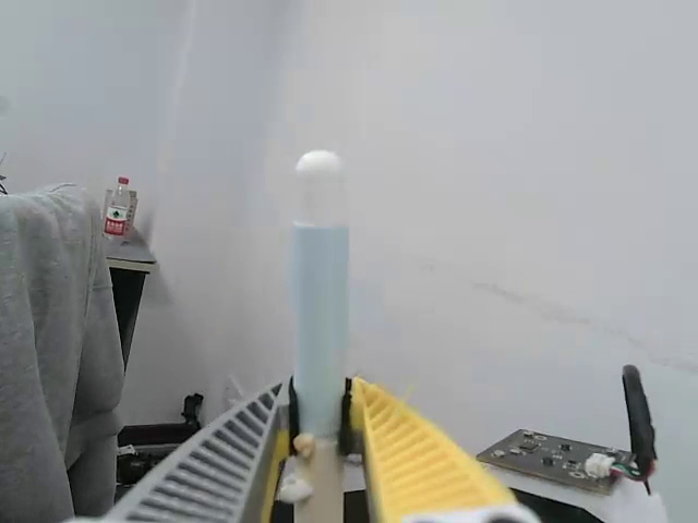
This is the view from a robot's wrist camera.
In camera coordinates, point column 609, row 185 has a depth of 677 millimeters.
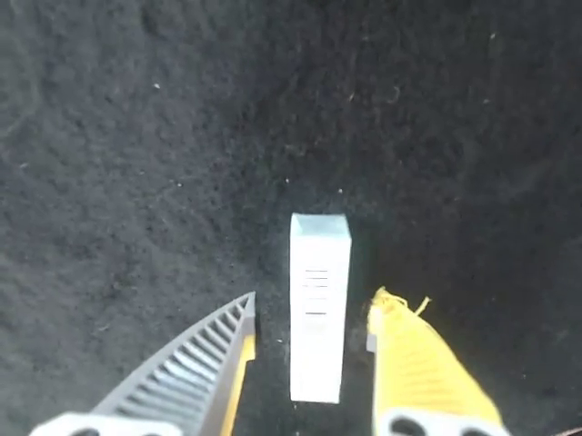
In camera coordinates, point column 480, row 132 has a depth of 117 millimeters.
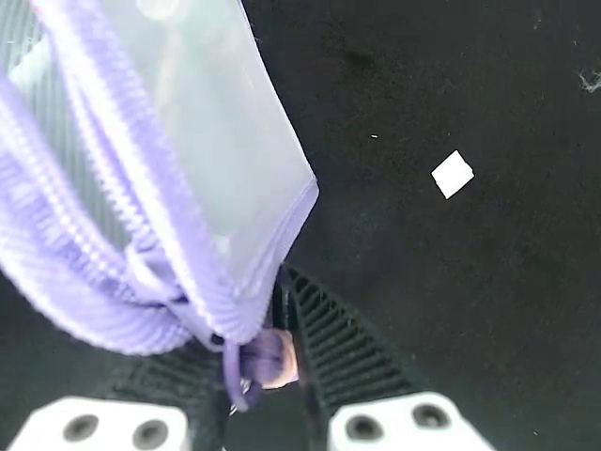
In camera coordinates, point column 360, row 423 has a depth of 73 millimeters.
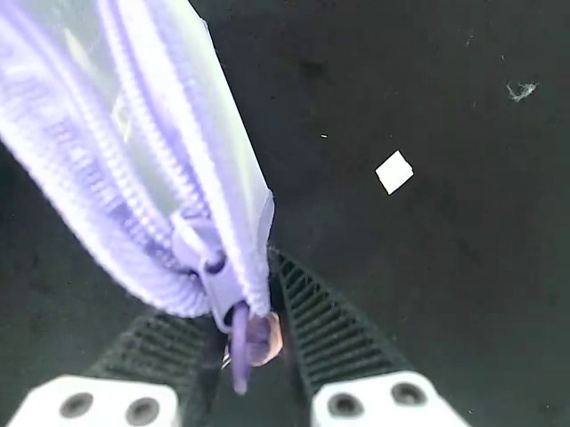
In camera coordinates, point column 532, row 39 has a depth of 291 millimeters.
